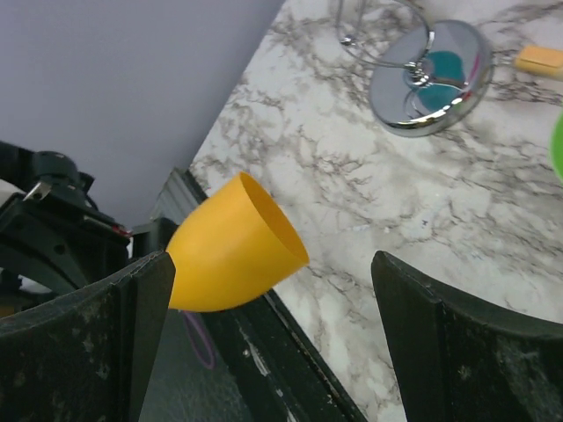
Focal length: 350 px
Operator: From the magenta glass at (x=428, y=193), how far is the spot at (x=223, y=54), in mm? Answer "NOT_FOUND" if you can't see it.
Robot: NOT_FOUND
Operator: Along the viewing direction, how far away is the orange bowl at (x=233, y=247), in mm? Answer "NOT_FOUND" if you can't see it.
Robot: 213 millimetres.
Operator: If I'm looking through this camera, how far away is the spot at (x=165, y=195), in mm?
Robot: 822 millimetres.
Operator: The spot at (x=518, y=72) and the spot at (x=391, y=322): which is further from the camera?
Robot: The spot at (x=518, y=72).
